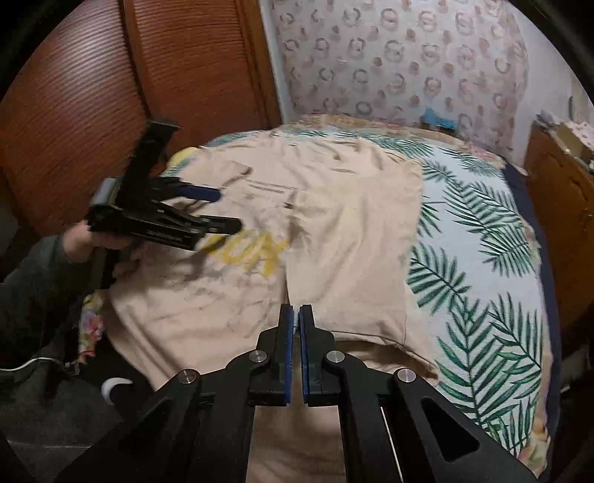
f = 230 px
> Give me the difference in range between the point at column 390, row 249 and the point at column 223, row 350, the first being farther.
Relative to the camera, the point at column 390, row 249 is deeper than the point at column 223, row 350 by 3.2 cm.
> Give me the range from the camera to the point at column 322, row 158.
The point at column 322, row 158 lies at roughly 36.6 cm from the camera.
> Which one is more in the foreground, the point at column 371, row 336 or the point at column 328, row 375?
Measured from the camera, the closer of the point at column 371, row 336 and the point at column 328, row 375 is the point at column 328, row 375.
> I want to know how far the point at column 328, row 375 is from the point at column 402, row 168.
The straight-line distance between the point at column 328, row 375 and the point at column 402, row 168 is 31.5 cm.
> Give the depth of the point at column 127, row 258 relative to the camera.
The estimated depth of the point at column 127, row 258 from the camera is 22.1 cm.
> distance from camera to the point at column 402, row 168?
Seen from the camera, the point at column 402, row 168 lies at a depth of 29.5 cm.
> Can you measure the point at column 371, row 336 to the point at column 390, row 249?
The point at column 390, row 249 lies at a distance from the point at column 371, row 336 of about 9.1 cm.
